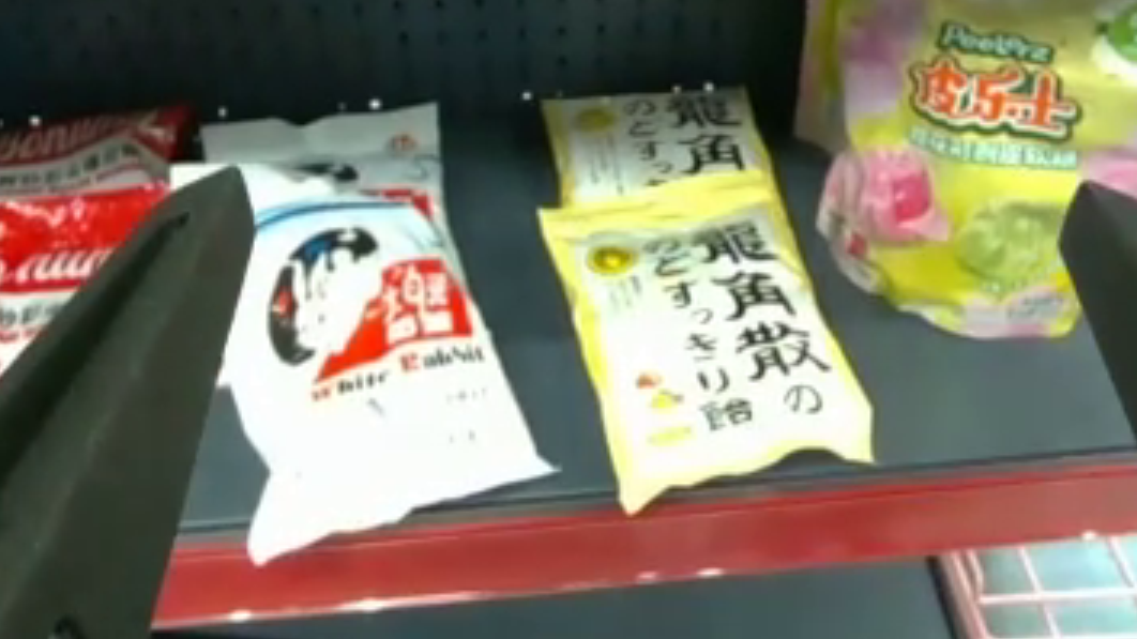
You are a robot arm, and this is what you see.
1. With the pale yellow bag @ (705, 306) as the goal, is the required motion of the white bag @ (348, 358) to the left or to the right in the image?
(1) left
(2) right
2
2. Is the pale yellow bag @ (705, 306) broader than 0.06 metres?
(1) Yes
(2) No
1
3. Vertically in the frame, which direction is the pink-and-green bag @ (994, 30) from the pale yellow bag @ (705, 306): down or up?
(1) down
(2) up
2
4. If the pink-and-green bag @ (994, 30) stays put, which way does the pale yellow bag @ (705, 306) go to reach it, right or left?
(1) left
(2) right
2
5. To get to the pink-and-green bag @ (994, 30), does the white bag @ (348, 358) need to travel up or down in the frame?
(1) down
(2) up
2
